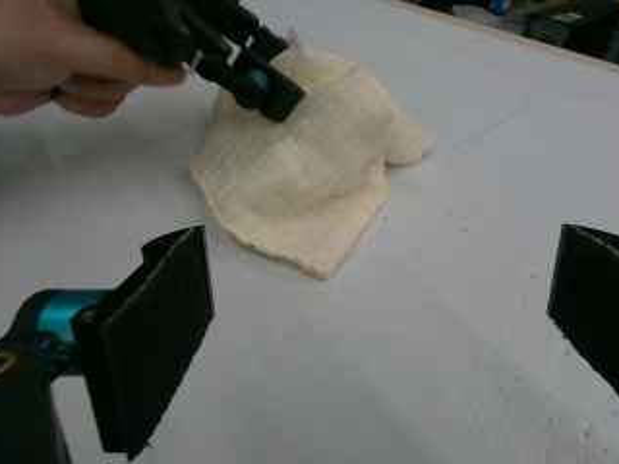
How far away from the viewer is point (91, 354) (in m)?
0.066

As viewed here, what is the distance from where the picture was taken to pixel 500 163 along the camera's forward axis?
27.1cm

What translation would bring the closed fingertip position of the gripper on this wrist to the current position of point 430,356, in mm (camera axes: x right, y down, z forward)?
(34, 45, 60)

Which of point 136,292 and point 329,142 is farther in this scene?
point 329,142

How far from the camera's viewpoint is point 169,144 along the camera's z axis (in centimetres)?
30.8

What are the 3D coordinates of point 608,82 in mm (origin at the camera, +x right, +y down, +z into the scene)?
(266, -134, 355)

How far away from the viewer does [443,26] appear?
478mm

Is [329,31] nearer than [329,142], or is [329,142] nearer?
[329,142]

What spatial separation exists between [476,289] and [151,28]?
196mm

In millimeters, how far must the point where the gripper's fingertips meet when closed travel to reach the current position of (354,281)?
94

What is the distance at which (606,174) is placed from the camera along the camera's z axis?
0.256 meters

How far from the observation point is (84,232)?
0.241m

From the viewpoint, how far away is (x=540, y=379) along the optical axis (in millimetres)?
161

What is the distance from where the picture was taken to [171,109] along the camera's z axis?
1.143 ft

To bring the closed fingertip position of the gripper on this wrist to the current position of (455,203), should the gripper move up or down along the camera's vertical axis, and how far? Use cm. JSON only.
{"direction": "up", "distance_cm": 2.3}

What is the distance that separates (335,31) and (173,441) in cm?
44.9

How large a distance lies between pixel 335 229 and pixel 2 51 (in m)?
0.181

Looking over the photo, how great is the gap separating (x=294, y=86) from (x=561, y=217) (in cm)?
16.6

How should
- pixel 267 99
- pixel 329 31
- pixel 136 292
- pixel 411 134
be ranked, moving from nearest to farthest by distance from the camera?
pixel 136 292
pixel 267 99
pixel 411 134
pixel 329 31

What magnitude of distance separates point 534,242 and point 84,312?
0.214 m

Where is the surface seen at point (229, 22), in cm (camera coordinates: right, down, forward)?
(-5.1, -13.3, 26.9)

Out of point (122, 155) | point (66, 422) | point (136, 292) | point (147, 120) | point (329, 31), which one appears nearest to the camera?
point (136, 292)

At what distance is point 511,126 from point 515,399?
0.718 ft

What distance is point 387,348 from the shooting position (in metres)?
0.175

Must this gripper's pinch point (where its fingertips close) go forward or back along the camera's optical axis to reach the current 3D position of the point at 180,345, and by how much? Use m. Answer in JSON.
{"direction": "back", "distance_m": 0.025}

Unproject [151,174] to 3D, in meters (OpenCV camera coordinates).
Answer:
(-0.102, -0.037, 0.280)
